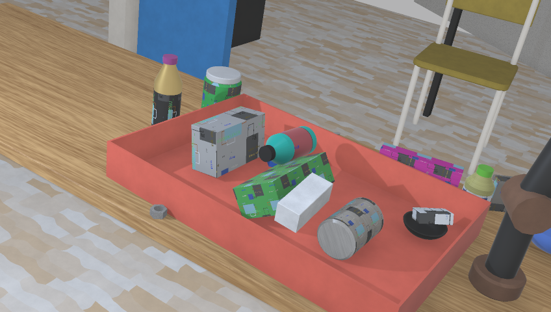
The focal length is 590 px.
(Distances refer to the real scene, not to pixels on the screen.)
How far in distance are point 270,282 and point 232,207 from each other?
20.5cm

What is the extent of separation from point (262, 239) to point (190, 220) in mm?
155

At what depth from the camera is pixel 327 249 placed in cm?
99.6

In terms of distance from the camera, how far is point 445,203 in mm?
1159

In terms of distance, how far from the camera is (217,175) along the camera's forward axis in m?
1.154

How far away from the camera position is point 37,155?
1146 mm

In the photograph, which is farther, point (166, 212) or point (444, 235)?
point (444, 235)

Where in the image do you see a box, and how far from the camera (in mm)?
(303,202), 965 mm

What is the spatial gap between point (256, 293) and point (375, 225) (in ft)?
0.789

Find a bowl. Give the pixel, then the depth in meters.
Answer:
(423, 229), 1.117 meters

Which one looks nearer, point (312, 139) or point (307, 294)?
point (307, 294)

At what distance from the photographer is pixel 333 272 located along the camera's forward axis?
2.813 feet

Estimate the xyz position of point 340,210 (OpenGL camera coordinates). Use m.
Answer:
(0.111, -0.093, -1.006)

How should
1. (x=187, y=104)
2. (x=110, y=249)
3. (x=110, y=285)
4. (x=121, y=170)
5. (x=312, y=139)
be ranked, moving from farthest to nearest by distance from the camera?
1. (x=110, y=249)
2. (x=110, y=285)
3. (x=187, y=104)
4. (x=312, y=139)
5. (x=121, y=170)

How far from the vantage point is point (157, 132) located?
118.4 cm

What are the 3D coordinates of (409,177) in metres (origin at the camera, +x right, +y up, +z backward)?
(0.268, -0.044, -1.190)

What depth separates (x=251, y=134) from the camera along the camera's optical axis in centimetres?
121.0

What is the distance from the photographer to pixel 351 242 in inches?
37.82

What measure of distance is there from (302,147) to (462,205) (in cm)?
32.6

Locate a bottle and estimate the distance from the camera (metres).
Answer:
[167, 91], 1.220 metres
